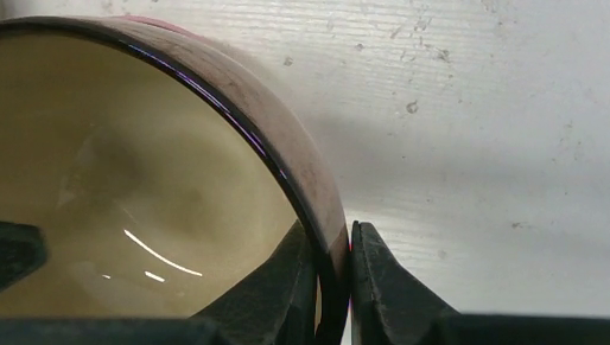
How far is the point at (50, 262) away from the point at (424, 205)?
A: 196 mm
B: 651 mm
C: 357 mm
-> A
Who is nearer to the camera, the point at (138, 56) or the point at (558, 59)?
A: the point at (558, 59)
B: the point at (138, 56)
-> B
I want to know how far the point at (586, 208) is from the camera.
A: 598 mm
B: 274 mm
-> B
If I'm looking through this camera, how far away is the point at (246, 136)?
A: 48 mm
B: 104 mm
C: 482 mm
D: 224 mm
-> B
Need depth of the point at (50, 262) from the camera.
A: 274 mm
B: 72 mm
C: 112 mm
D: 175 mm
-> D
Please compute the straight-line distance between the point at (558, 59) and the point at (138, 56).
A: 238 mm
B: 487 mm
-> A
